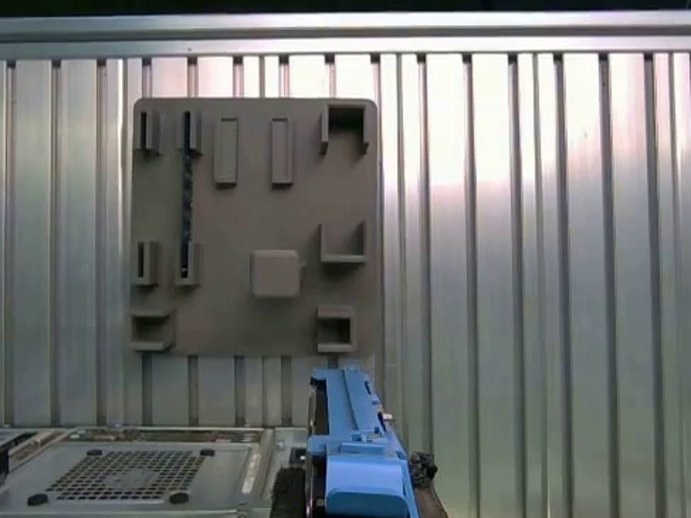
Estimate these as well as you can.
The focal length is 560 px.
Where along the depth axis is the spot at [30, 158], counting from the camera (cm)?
Depth: 46.8 cm.
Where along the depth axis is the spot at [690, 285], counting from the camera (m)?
It's 0.495 m away.
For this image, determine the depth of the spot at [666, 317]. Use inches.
19.4 in or so.
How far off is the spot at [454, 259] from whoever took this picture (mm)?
About 485 mm from the camera.
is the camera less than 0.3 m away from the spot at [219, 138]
nope
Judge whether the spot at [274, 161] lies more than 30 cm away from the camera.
yep
